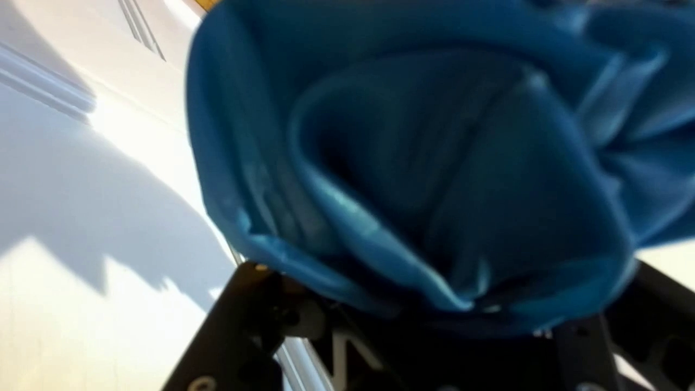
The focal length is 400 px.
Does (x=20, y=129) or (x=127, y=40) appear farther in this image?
(x=127, y=40)

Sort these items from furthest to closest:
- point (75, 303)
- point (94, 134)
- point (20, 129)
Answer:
1. point (94, 134)
2. point (20, 129)
3. point (75, 303)

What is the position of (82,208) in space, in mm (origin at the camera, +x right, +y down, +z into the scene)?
(-137, 6, 204)

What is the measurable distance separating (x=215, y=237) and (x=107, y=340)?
0.131 metres

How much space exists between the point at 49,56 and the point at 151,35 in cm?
26.5

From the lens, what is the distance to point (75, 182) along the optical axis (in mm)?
214

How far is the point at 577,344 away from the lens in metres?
0.083

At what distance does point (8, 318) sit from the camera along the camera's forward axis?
5.41 inches

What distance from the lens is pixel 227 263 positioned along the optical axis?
27.6 centimetres

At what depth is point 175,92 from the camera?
1.407ft

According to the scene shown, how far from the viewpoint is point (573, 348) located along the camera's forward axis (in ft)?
0.269

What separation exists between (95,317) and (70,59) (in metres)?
0.226

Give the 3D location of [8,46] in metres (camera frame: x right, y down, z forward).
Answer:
(-0.210, -0.093, 0.246)

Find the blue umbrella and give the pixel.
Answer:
(429, 168)

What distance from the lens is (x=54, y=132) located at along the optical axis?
22.9cm

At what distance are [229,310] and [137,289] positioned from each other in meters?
0.119

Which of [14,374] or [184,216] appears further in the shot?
[184,216]

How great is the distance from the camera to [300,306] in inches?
4.50
